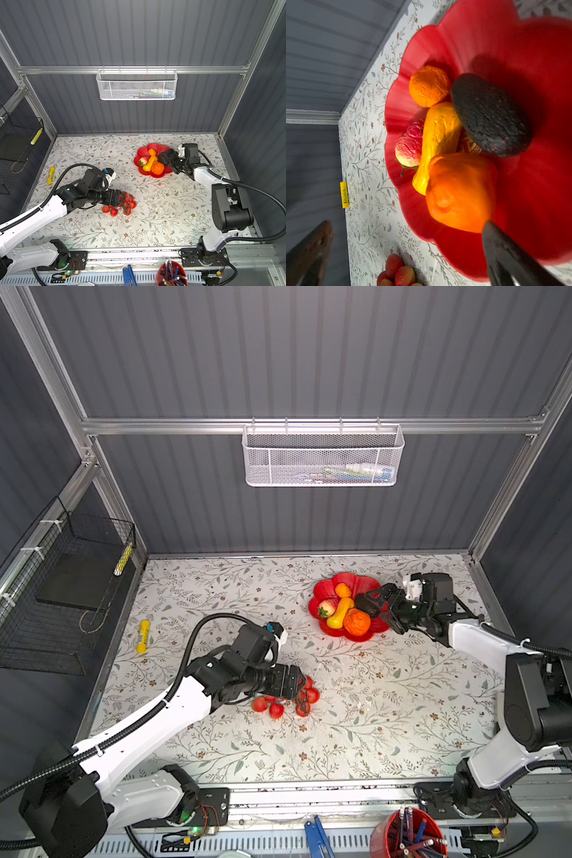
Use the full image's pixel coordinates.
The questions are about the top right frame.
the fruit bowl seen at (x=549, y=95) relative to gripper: Right 10.7 cm / up 5.9 cm / forward 5.9 cm
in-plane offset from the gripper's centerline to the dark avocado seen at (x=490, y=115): Right 7.1 cm / up 4.1 cm
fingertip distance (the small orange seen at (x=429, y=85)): 15.7 cm
